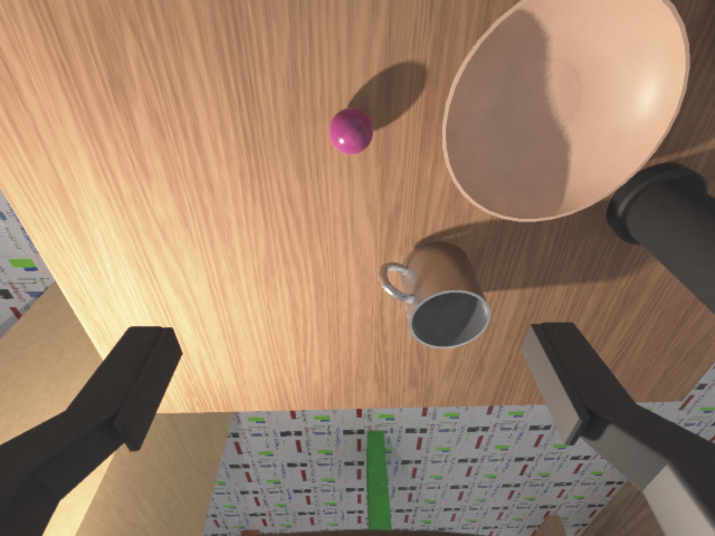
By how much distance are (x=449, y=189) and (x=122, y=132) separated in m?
0.32

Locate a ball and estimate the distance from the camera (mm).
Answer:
[351, 131], 334 mm

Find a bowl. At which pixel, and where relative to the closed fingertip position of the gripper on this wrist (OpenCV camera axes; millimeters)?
(563, 104), offset (189, -166, 262)

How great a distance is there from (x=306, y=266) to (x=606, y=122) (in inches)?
13.18

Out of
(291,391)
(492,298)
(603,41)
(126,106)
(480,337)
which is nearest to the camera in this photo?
(603,41)

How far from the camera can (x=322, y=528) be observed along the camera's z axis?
246.8 cm

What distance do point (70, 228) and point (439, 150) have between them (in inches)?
15.83

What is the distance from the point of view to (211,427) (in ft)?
4.38

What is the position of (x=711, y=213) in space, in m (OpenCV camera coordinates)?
(0.304, -0.047, 0.337)

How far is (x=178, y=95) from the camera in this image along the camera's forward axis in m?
0.35

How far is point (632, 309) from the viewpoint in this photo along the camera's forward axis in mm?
522

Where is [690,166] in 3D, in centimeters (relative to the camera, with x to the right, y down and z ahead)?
(34.1, -10.4, 40.2)

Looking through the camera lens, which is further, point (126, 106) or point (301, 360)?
point (301, 360)

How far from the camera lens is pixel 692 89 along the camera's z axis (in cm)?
35.7

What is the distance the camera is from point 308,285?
0.48 m

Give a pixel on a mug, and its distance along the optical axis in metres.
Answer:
[445,310], 0.473 metres

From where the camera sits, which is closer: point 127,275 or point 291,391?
point 127,275

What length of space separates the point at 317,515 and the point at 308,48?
2623 millimetres

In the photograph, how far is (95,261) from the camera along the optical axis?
45.6cm

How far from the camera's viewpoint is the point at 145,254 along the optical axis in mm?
451
